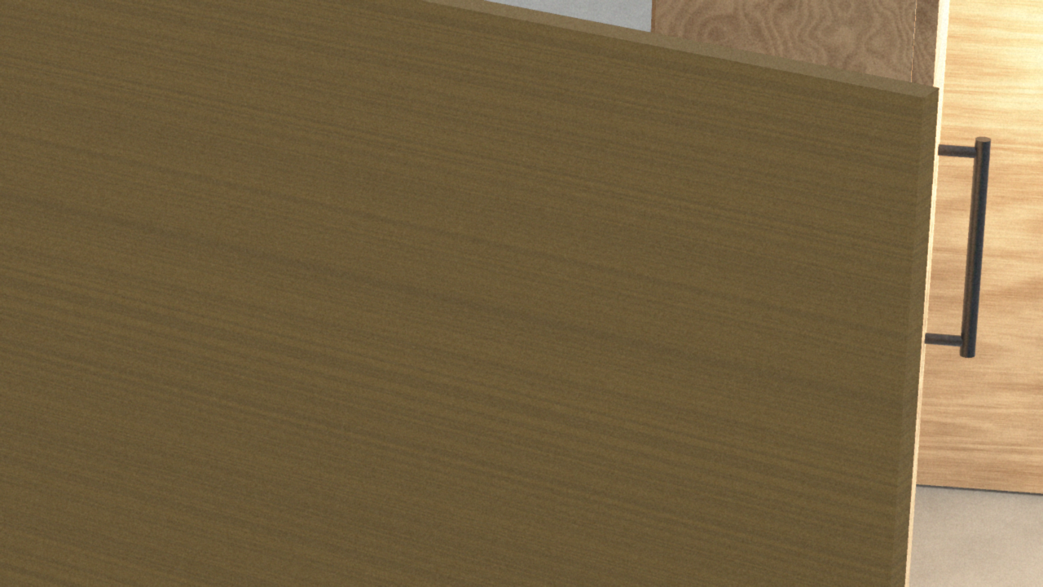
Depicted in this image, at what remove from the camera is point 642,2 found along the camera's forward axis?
7.046 metres

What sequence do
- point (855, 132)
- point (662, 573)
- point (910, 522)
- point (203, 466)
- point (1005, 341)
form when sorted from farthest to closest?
point (1005, 341), point (910, 522), point (203, 466), point (662, 573), point (855, 132)

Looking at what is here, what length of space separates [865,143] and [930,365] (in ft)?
3.130

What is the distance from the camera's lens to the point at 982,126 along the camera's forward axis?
2.840m

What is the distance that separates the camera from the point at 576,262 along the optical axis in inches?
82.36

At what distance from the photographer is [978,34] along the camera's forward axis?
2815 millimetres

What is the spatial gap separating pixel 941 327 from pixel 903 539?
85.9cm

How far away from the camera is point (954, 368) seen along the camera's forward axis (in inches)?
114.64

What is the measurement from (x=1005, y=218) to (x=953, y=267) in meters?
0.056

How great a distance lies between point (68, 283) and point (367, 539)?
24.2 centimetres

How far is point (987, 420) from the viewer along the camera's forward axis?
292.4 centimetres

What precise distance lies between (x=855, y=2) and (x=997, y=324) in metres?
0.598

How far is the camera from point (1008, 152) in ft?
9.334

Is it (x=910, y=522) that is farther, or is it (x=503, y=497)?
(x=910, y=522)

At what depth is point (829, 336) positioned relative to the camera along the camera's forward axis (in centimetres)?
202.5

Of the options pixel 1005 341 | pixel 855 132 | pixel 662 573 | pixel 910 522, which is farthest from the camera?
pixel 1005 341

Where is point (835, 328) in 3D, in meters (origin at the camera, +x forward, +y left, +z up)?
(2.022, -0.167, -0.018)

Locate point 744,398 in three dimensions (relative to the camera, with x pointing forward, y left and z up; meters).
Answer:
(2.064, -0.121, -0.057)

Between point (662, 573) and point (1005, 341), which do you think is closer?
point (662, 573)

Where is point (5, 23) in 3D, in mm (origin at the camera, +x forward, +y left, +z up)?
(2243, 304, 159)

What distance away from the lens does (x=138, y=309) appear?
225.8cm

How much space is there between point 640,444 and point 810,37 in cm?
37.3
